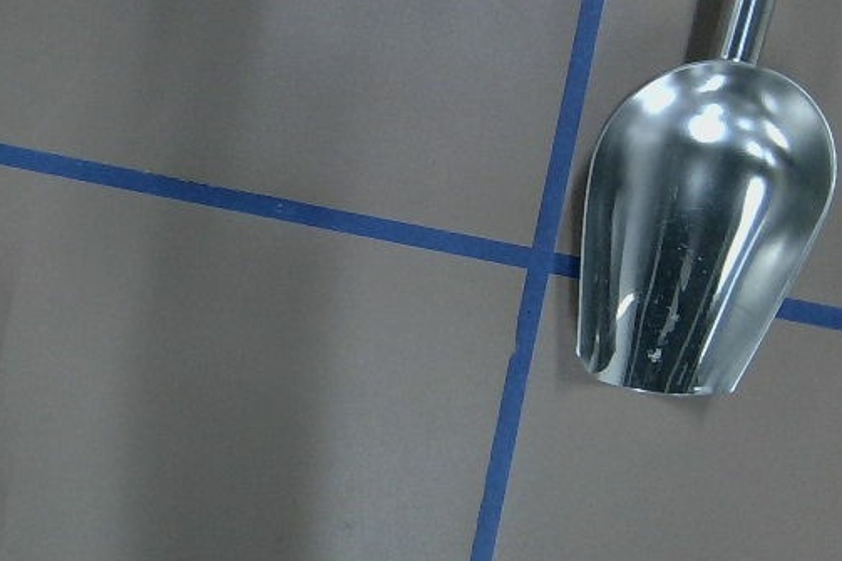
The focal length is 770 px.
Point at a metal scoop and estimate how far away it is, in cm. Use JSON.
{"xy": [705, 231], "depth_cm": 32.3}
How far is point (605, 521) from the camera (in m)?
0.35
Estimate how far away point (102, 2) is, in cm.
36.6
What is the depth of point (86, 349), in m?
0.36
